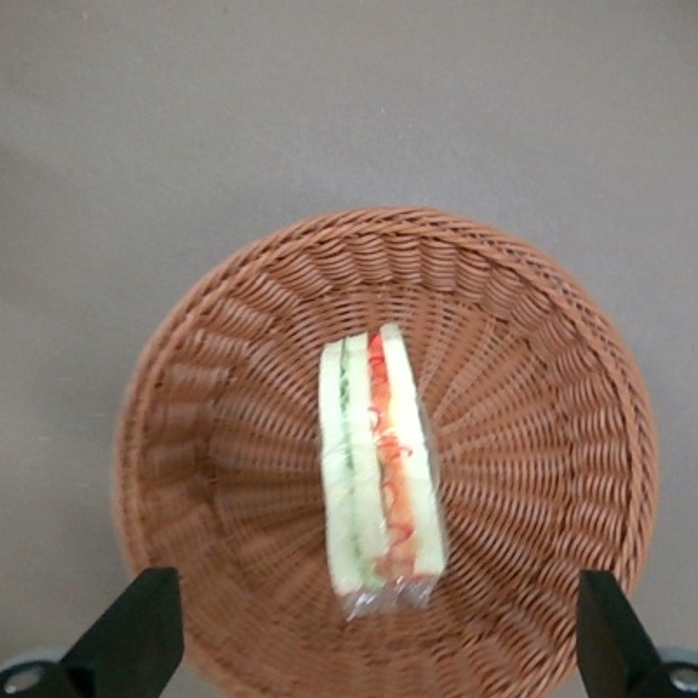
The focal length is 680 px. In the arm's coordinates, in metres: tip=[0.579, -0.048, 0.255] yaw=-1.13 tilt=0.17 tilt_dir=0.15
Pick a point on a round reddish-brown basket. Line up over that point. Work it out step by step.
Round reddish-brown basket: pixel (531, 392)
Spot straight below the gripper: (390, 483)
Error right in the picture: about 0.084 m
Error up in the picture: about 0.035 m
Picture right, in the arm's axes = (cos(yaw), sin(yaw)) = (cos(-1.13), sin(-1.13)) = (0.427, -0.904)
Picture up, in the arm's axes = (-sin(yaw), cos(yaw)) = (0.904, 0.427)
Move = error right * picture right + error up * picture up = 0.084 * (0.427, -0.904) + 0.035 * (0.904, 0.427) = (0.068, -0.061) m
Target = tip + move = (0.579, -0.048) + (0.068, -0.061) = (0.647, -0.109) m
Length of the move = sqrt(0.068^2 + (-0.061)^2) = 0.091 m
Lined up already (within 0.02 m)? 0.091 >= 0.02, so no
